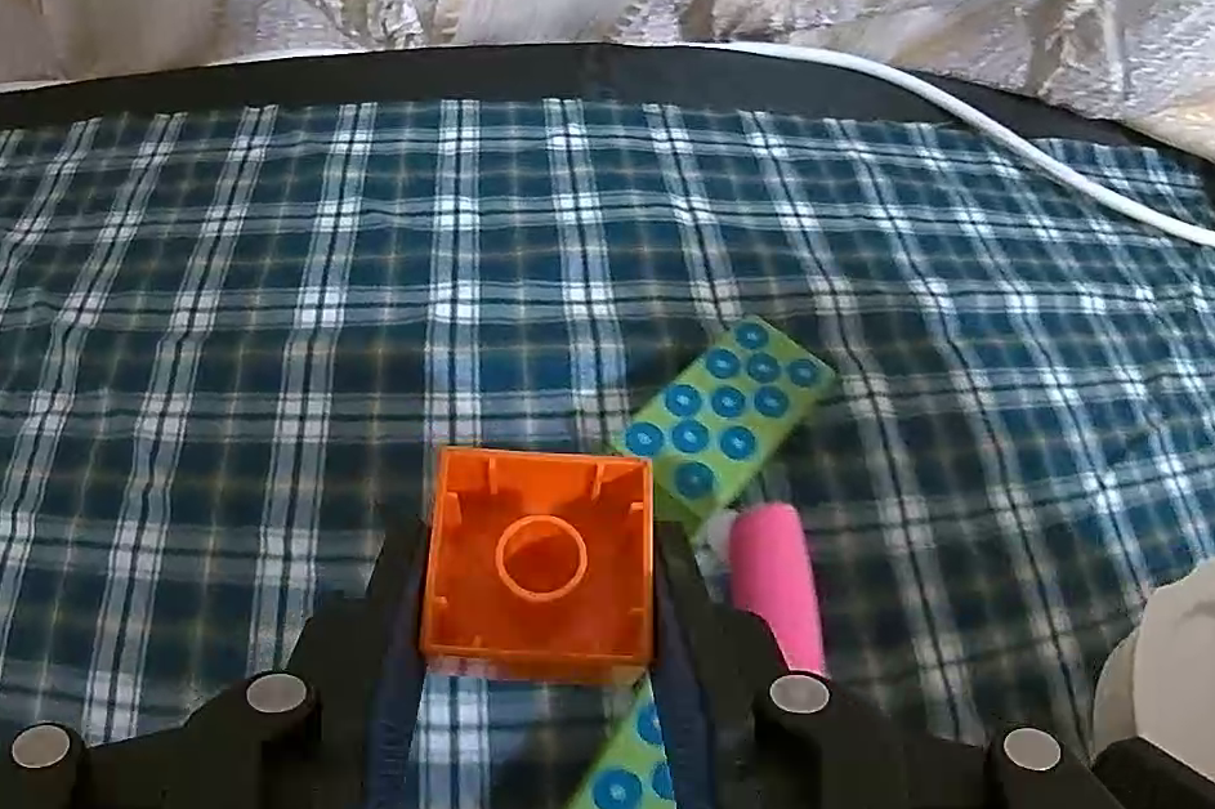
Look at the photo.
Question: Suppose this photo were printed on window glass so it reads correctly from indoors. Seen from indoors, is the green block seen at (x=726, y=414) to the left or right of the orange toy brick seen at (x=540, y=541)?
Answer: right

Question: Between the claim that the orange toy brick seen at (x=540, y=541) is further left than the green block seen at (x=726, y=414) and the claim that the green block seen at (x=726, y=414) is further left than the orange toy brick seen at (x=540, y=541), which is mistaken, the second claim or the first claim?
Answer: the second claim

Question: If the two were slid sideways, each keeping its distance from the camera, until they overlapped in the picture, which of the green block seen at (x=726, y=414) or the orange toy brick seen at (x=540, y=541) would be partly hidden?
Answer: the green block

